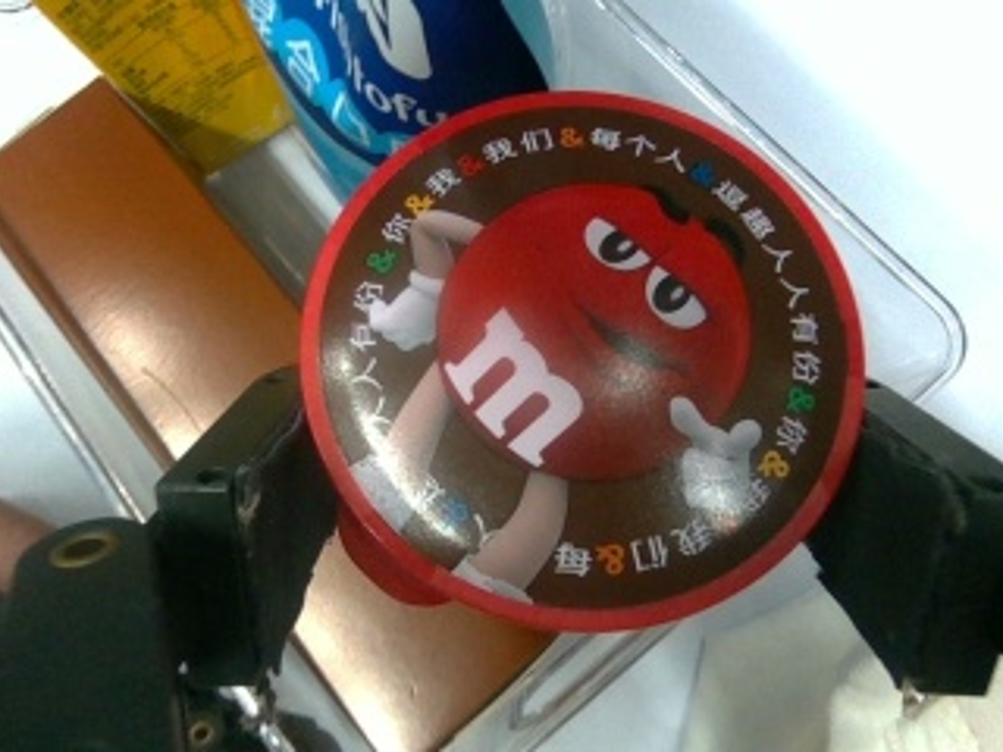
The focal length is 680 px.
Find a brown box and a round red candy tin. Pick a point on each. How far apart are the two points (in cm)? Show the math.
Brown box: at (170, 308), depth: about 16.5 cm
Round red candy tin: at (581, 327), depth: about 7.9 cm
Gap across the image: about 8.9 cm
Depth gap = 16.5 - 7.9 = 8.6 cm
Distance = sqrt(gap across the image^2 + depth gap^2) = sqrt(8.9^2 + 8.6^2) = 12.4 cm
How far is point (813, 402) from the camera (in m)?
0.08
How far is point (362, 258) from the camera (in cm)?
8.0
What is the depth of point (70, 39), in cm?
16.3
